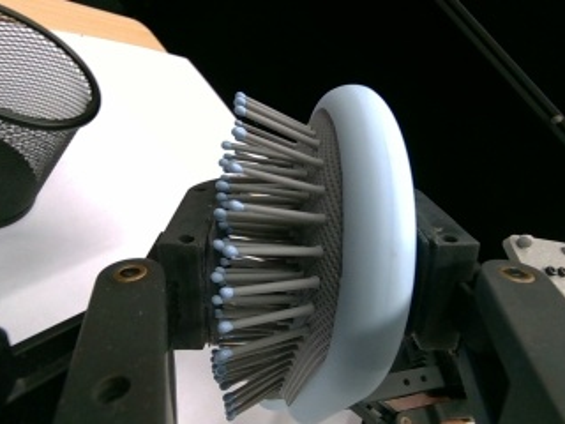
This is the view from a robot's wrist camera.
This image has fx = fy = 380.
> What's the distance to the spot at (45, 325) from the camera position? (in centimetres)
22.2
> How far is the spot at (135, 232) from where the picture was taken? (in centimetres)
31.2
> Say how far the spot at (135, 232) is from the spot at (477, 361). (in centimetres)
28.7
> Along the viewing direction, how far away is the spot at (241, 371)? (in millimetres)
92
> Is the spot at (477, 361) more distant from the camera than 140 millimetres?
no
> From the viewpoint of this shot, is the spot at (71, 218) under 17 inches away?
yes
